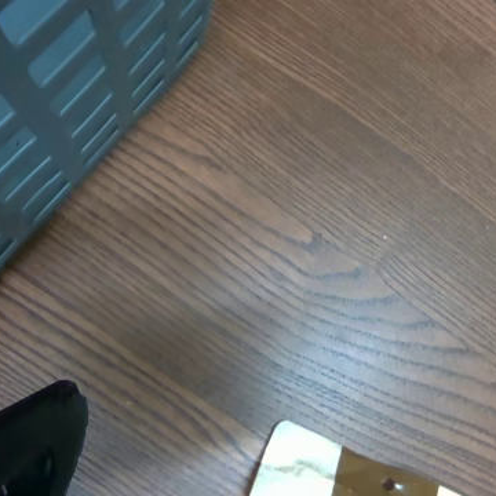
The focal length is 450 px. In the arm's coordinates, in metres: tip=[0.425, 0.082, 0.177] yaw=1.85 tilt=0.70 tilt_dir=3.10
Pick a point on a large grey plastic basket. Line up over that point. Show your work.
Large grey plastic basket: pixel (18, 81)
Going straight down, the gripper lands at: (235, 362)
Gap right in the image: about -0.080 m
Gap up in the image: about 0.085 m
Image right, in the arm's axes = (cos(yaw), sin(yaw)) = (cos(1.85), sin(1.85)) = (-0.276, 0.961)
Image up, in the arm's axes = (-sin(yaw), cos(yaw)) = (-0.961, -0.276)
Move = gap right * image right + gap up * image up = -0.080 * (-0.276, 0.961) + 0.085 * (-0.961, -0.276) = (-0.060, -0.100) m
New position = tip + move = (0.425, 0.082) + (-0.060, -0.100) = (0.365, -0.018) m
Length of the move = sqrt((-0.060)^2 + (-0.100)^2) = 0.117 m
Lined up to begin with (within 0.02 m)? 0.117 >= 0.02, so no
